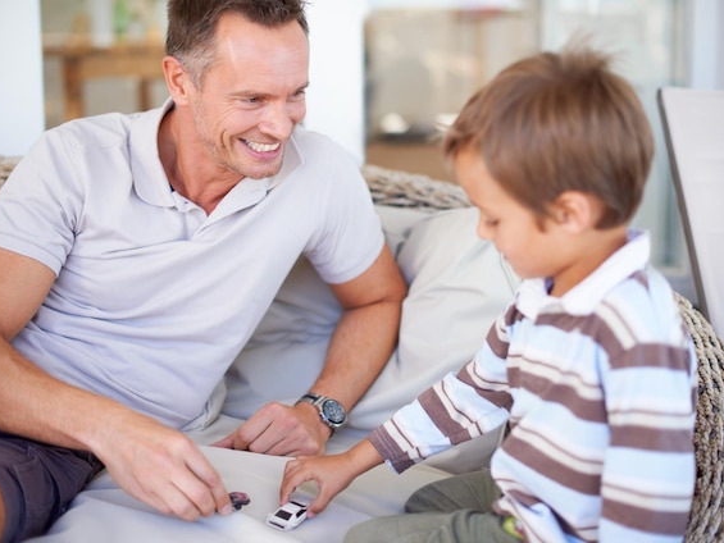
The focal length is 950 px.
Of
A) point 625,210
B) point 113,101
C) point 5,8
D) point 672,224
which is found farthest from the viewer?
point 113,101

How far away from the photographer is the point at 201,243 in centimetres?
182

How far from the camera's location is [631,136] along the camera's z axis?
44.4 inches

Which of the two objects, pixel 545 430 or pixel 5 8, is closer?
pixel 545 430

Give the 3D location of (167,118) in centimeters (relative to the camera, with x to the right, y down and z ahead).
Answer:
(-40, -32, 199)

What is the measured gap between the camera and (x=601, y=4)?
13.1 feet

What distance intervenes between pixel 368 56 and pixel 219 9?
6.37 meters

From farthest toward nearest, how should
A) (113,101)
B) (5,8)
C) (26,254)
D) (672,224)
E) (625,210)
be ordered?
(113,101) → (672,224) → (5,8) → (26,254) → (625,210)

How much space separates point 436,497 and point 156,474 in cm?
44

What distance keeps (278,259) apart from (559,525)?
864 mm

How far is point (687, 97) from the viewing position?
2496mm

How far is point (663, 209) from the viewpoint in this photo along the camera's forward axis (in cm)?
363

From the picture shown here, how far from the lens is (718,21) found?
305 cm

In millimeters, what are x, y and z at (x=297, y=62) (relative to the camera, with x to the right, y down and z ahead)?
(-118, -386, 1758)

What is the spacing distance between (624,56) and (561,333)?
1.31 feet

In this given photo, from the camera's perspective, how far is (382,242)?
80.0 inches

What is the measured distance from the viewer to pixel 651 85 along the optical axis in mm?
3621

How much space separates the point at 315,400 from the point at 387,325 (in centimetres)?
23

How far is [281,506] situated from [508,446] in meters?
0.42

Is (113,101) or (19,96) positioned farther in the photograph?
(113,101)

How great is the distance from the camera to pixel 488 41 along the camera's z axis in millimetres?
6896

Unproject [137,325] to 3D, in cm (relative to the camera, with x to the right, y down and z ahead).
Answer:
(-43, 11, 185)

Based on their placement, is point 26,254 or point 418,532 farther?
point 26,254
